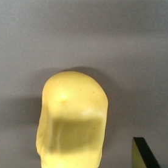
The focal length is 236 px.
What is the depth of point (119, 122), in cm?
21.7
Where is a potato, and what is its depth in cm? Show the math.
Location: (72, 129)
Opposite edges: (39, 122), (105, 131)
Apparent size = sqrt((105 - 39)**2 + (131 - 122)**2) = 67 px
Actual size ~ 5.1 cm
Depth = focal length * actual size / apparent size = 236 * 5.1 / 67 = 18.0 cm
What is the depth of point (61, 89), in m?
0.165
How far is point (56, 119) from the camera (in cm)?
16.5
